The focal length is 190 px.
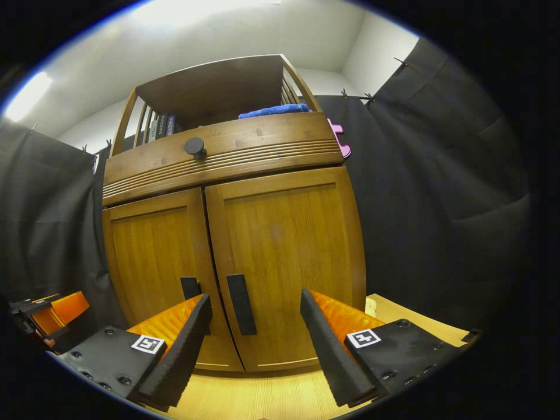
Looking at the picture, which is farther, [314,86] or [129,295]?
[314,86]

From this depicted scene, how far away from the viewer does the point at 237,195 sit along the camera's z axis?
1.054ft

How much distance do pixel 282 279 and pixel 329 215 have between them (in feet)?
0.498

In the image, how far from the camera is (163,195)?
313 mm

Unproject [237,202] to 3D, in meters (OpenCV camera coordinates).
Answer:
(-0.074, -0.016, 0.320)

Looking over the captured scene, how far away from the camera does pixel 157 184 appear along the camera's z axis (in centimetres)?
31.4

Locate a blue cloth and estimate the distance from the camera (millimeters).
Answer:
(272,111), 399 millimeters

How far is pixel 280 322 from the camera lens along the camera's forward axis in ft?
0.958

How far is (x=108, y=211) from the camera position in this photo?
0.943 ft

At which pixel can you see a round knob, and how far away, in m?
(195, 145), 0.298 m

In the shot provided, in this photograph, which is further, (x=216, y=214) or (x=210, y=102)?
(x=210, y=102)

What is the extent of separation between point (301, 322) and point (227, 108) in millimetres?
918

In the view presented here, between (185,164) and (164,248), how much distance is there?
0.644 ft

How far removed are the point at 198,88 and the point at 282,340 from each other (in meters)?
0.946

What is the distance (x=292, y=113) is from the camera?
370 millimetres

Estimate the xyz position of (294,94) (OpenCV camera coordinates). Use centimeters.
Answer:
(7.1, -45.4, 53.3)

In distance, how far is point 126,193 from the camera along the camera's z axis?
0.301 m

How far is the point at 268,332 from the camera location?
0.947ft
